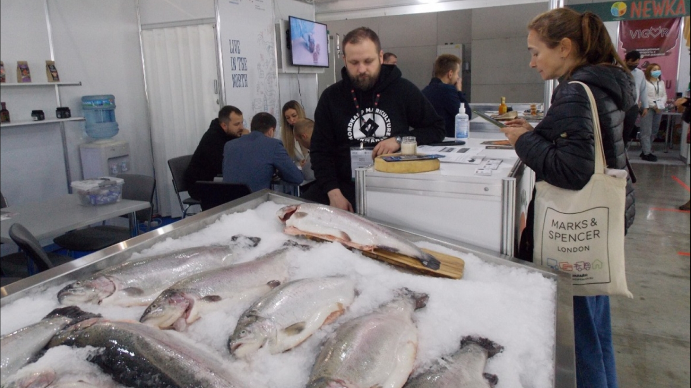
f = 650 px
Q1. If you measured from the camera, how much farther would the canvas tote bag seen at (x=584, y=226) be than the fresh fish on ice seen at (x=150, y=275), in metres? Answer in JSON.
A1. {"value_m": 0.44}

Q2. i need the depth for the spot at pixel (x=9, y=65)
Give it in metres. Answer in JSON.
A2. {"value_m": 1.31}

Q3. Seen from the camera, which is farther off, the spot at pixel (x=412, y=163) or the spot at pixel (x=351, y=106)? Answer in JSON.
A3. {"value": "spot at pixel (x=351, y=106)"}

